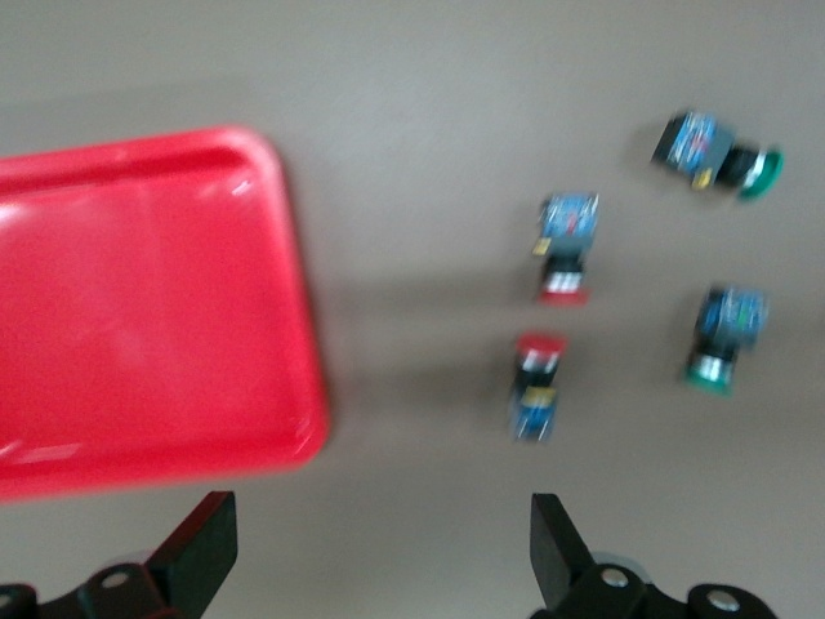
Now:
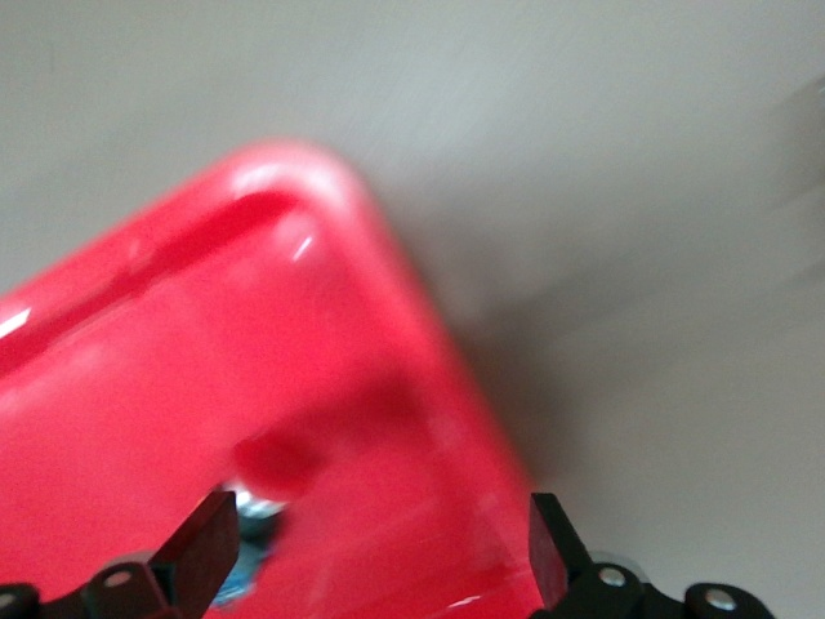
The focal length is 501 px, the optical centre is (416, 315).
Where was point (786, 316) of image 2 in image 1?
[471, 309]
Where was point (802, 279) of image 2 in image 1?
[483, 292]
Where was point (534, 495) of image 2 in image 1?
on the gripper
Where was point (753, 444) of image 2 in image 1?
[439, 375]
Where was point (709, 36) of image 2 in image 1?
[465, 155]
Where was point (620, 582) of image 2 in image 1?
on the gripper
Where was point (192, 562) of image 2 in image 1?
on the gripper
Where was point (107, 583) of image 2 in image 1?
on the gripper
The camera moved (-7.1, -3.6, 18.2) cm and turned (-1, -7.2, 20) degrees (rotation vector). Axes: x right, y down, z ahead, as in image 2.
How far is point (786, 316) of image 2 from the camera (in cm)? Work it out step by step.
Match in image 1: (471, 309)
Lens distortion: small
With the camera's turn undone = (471, 309) rotated by (1, 7.2, -20) degrees = (528, 270)
Shift in x = 528 - 786 = -258 px
Pixels from centre = 528 - 416 = 112 px
Depth = (focal length * move right - pixels from centre * move ahead) / shift = (501 * (-7.1) - 112 * 18.2) / (-258) = (-3557.1 - 2038.4) / (-258) = -5595.5 / (-258) = 21.7 cm
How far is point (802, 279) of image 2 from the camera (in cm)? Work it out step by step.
Match in image 1: (483, 292)
Lens distortion: small
With the camera's turn undone = (483, 292) rotated by (1, 7.2, -20) degrees = (533, 250)
Shift in x = 533 - 802 = -269 px
Pixels from centre = 533 - 416 = 117 px
Depth = (focal length * move right - pixels from centre * move ahead) / shift = (501 * (-7.1) - 117 * 18.2) / (-269) = (-3557.1 - 2129.4) / (-269) = -5686.5 / (-269) = 21.1 cm
